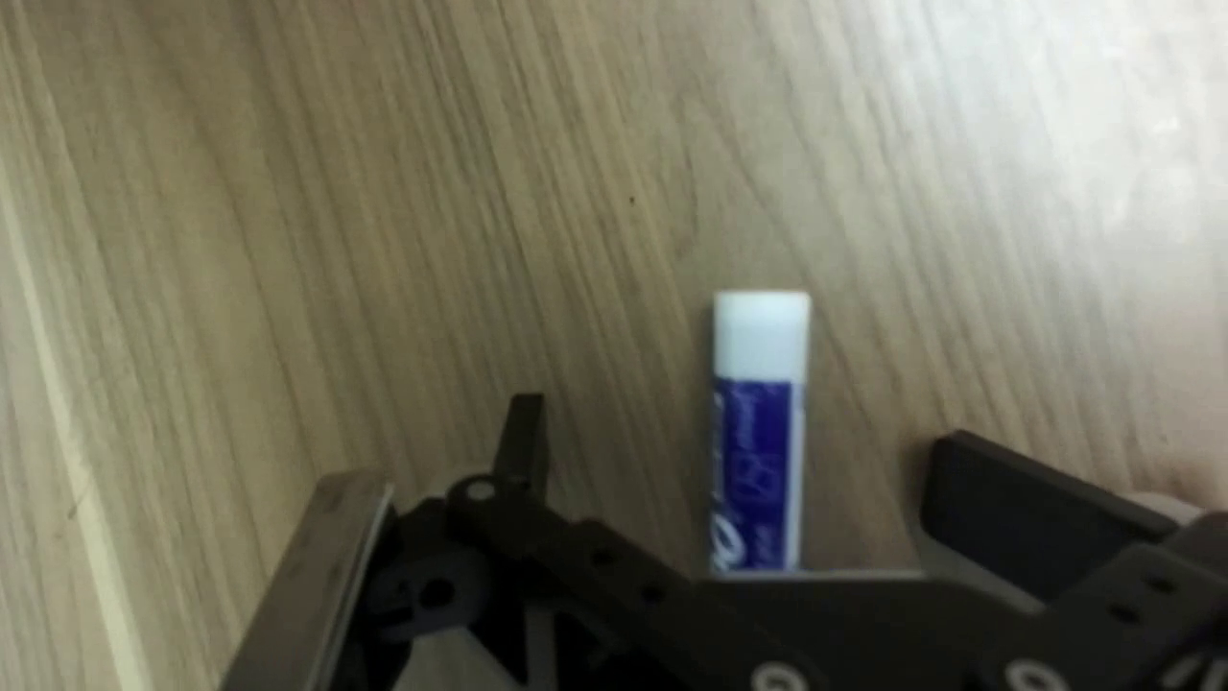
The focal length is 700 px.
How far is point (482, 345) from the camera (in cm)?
17.0
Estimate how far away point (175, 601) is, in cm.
19.6
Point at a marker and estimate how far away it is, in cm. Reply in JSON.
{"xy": [757, 441], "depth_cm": 14.6}
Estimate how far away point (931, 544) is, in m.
0.148
